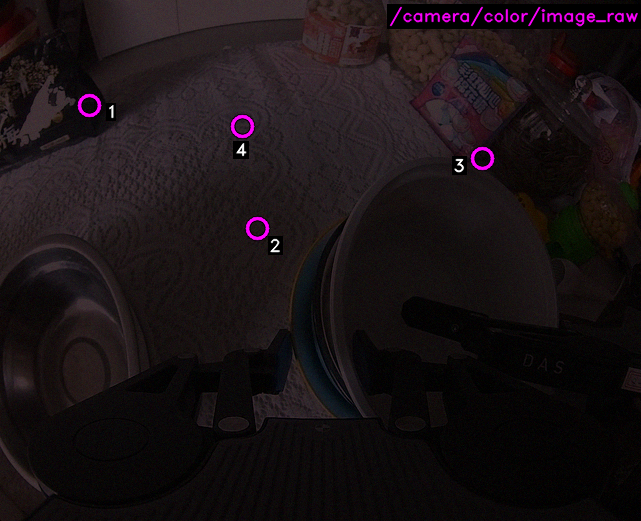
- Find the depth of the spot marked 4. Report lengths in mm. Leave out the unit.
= 301
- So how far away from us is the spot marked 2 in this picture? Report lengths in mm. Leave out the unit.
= 255
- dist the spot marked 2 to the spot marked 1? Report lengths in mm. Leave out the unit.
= 272
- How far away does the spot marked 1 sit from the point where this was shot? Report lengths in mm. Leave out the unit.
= 236
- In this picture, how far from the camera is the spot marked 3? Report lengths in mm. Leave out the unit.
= 345
